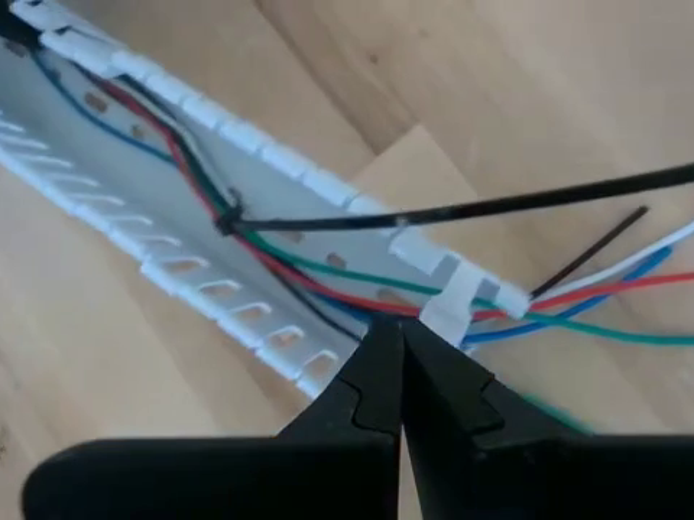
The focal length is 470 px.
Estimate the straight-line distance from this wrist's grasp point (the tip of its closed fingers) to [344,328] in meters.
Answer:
0.061

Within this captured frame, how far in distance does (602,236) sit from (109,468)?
0.489 feet

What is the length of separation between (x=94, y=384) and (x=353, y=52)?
0.171 m

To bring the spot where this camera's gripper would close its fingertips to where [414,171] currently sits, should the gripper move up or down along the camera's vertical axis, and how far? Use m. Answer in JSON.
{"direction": "up", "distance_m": 0.049}

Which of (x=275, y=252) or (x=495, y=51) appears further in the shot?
(x=275, y=252)

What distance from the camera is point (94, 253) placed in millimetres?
198

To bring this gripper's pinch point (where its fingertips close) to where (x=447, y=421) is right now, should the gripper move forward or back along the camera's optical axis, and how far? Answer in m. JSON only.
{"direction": "back", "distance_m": 0.042}

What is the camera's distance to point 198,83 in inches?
7.21

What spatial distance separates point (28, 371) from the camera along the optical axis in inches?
8.27

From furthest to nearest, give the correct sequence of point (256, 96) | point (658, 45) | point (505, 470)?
1. point (256, 96)
2. point (658, 45)
3. point (505, 470)

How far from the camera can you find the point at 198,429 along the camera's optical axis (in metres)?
0.187

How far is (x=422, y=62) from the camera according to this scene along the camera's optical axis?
159 mm

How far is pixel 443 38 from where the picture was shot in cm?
15.7

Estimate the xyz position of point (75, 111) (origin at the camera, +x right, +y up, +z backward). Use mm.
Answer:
(-115, 63, -200)

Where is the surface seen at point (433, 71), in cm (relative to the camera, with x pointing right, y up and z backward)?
(2.9, 6.4, -15.8)

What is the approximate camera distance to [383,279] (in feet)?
0.530

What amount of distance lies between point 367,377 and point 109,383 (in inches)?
6.51

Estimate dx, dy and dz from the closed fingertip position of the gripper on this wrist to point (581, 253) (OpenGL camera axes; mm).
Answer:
(62, 21, -38)

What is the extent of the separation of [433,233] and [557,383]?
0.063m

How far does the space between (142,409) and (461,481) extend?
168mm

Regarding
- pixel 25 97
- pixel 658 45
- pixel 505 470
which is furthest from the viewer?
pixel 25 97

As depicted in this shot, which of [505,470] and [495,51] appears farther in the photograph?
[495,51]

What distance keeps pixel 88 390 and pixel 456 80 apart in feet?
0.632

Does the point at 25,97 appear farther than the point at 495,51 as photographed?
Yes

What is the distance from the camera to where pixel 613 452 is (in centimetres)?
3.4

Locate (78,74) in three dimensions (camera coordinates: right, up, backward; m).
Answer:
(-0.113, 0.078, -0.199)

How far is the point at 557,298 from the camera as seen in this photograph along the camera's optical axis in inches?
5.85
